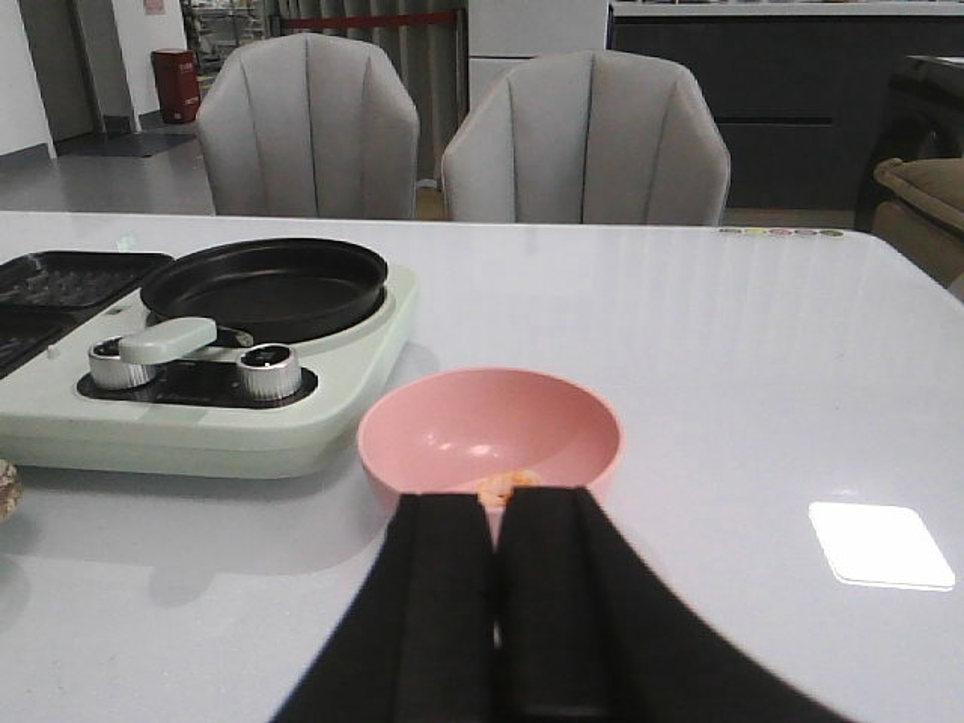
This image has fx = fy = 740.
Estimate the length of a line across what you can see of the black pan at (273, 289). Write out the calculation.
True size ~ 15.9 cm
Opposite edges: (140, 295), (383, 287)
Size in pixels = sqrt((383 - 140)**2 + (295 - 287)**2) = 243 px
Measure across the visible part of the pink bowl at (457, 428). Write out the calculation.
True size ~ 13.0 cm
Opposite edges: (359, 443), (619, 428)
Size in pixels = sqrt((619 - 359)**2 + (443 - 428)**2) = 260 px
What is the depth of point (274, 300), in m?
0.536
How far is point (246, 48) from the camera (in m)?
1.699
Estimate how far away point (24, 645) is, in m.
0.326
